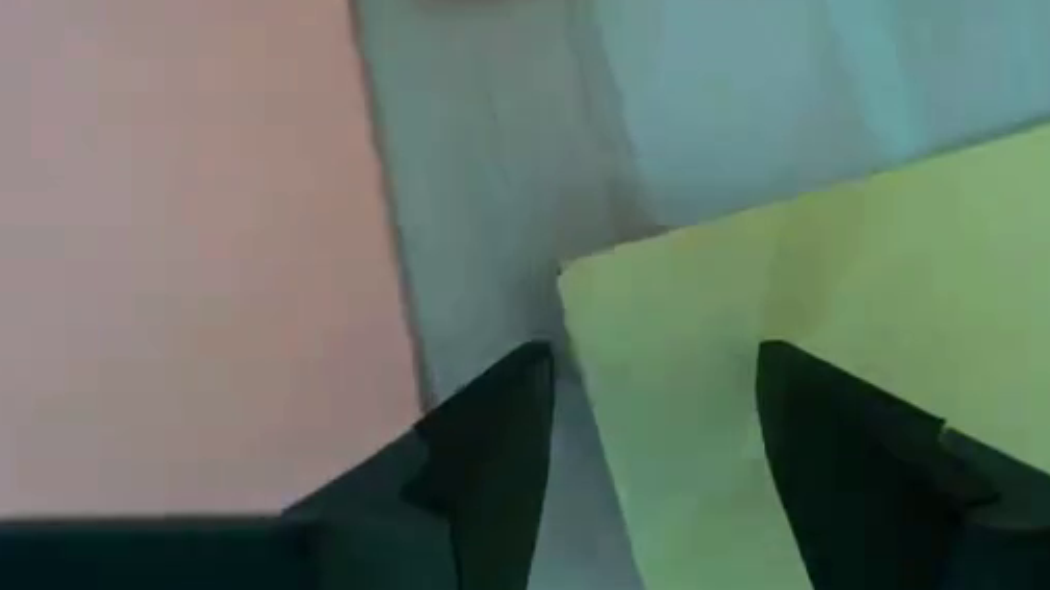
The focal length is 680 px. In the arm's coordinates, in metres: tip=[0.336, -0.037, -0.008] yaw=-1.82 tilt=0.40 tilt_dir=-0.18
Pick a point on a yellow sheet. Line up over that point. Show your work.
Yellow sheet: at (1021, 278)
Spot straight below the gripper: (662, 383)
Offset right in the image ≈ 0.061 m
Offset up in the image ≈ 0.017 m
Image right, in the arm's axes = (cos(yaw), sin(yaw)) = (cos(-1.82), sin(-1.82)) = (-0.247, -0.969)
Image up, in the arm's axes = (-sin(yaw), cos(yaw)) = (0.969, -0.247)
Move = offset right × image right + offset up × image up = 0.061 × (-0.247, -0.969) + 0.017 × (0.969, -0.247) = (0.001, -0.063) m
New position = tip + move = (0.336, -0.037) + (0.001, -0.063) = (0.337, -0.100) m
Distance to move = √(0.001² + (-0.063)²) = 0.063 m
Lined up before moving (within 0.02 m)? 0.063 ≥ 0.02, so no
